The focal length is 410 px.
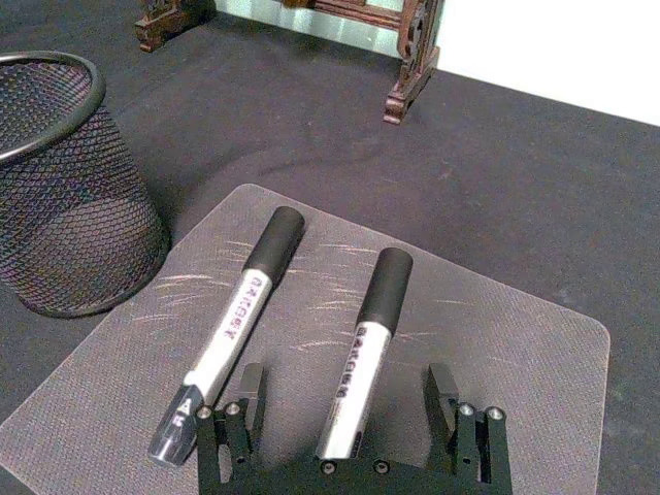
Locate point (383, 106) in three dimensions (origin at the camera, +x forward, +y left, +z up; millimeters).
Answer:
(328, -45, 114)

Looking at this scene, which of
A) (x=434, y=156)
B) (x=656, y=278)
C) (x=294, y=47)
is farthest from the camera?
(x=294, y=47)

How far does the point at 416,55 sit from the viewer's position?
0.299 metres

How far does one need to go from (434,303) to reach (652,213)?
0.164 meters

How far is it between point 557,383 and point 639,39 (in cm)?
26.0

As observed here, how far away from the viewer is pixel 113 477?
0.161m

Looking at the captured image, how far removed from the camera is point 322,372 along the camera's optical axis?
189 mm

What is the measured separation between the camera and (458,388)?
18.4 cm

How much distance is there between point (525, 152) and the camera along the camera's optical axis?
293mm

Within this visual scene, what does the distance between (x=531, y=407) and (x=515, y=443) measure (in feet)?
0.062

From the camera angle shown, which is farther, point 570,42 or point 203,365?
point 570,42

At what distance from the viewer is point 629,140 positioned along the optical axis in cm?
30.3

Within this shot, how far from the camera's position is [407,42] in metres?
0.289

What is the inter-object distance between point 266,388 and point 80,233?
0.106 m

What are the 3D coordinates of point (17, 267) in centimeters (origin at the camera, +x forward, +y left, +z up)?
(17.3, 13.3, -0.9)

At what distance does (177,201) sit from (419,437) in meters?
0.193

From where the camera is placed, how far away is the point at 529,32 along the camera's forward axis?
1.037 ft

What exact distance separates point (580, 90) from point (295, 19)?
0.892ft

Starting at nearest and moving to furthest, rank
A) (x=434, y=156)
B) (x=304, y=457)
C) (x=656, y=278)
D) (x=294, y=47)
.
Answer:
(x=304, y=457) < (x=656, y=278) < (x=434, y=156) < (x=294, y=47)

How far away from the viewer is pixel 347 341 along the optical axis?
19.9 centimetres

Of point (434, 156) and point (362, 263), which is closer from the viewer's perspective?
point (362, 263)

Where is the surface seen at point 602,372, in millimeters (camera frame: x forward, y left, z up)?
(190, -130, -59)

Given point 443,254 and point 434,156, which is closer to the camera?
point 443,254
